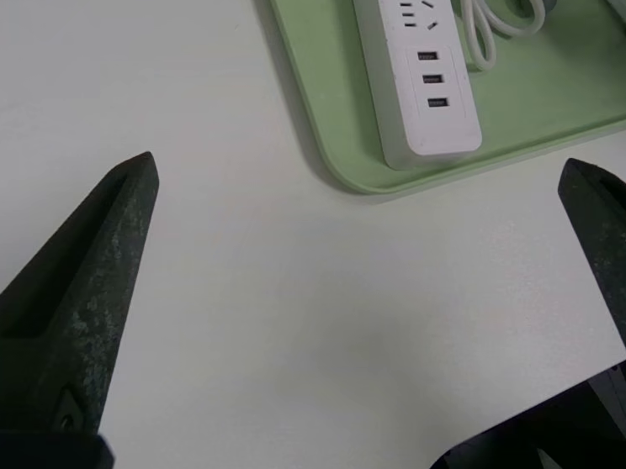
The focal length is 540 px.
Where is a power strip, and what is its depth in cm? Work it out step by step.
Location: (414, 58)
Endpoints: (359, 28), (451, 9)
Apparent size = sqrt((451 - 359)^2 + (28 - 9)^2) = 94 px
Actual size: about 5.5 cm
Depth = focal length * actual size / apparent size = 540 * 5.5 / 94 = 31.6 cm
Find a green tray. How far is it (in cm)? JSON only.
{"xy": [575, 86], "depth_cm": 37.3}
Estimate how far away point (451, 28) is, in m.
0.314
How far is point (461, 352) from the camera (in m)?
0.306
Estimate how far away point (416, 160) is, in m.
0.298
